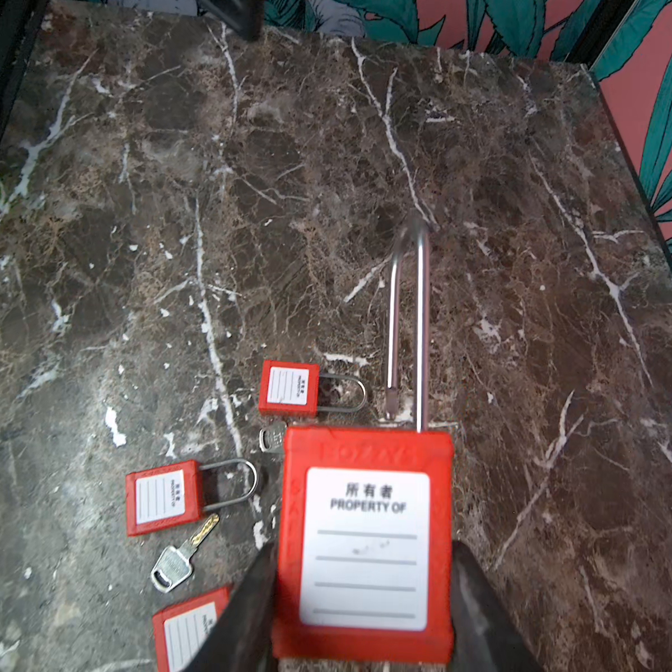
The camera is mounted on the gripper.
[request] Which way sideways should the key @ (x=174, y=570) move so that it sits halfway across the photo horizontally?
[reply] right
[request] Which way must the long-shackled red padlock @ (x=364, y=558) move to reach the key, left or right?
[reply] left
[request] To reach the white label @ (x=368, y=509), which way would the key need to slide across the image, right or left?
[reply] right
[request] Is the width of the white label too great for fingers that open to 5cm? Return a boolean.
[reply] false
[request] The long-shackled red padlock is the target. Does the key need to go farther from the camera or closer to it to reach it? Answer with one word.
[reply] closer
